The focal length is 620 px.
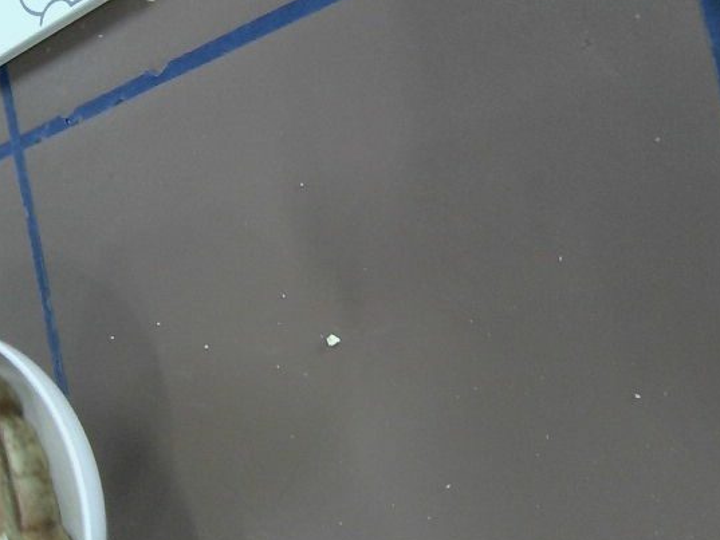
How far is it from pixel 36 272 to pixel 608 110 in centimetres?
35.7

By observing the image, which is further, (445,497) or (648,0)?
(445,497)

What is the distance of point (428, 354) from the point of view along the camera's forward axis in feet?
0.925

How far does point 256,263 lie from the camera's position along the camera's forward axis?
32.5cm

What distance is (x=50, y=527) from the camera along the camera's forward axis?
304 mm

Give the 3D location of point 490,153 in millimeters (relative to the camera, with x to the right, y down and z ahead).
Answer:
(55, -50, 261)

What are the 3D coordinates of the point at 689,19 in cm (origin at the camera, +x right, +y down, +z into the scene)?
(12.2, -9.2, 22.1)

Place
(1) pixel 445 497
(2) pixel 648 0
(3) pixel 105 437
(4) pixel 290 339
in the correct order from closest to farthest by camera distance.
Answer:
(2) pixel 648 0 → (1) pixel 445 497 → (4) pixel 290 339 → (3) pixel 105 437

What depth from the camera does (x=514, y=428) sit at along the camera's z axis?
265 millimetres

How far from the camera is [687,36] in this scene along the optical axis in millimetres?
222

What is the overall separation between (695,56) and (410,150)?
0.118 metres

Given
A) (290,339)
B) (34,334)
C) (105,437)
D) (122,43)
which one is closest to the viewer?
(290,339)

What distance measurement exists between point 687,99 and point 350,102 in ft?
0.472

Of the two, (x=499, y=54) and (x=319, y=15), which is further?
(x=319, y=15)

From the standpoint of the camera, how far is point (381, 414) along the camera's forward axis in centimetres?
29.6

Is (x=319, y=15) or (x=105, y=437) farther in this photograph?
(x=105, y=437)

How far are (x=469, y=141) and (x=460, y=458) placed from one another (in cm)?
14.1

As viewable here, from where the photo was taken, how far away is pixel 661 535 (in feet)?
0.786

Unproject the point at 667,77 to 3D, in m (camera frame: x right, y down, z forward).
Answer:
(0.115, -0.072, 0.226)

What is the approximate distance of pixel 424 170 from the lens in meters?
0.276

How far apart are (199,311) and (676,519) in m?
0.249

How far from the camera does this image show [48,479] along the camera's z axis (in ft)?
1.026

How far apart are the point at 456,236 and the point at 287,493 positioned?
16.3 cm
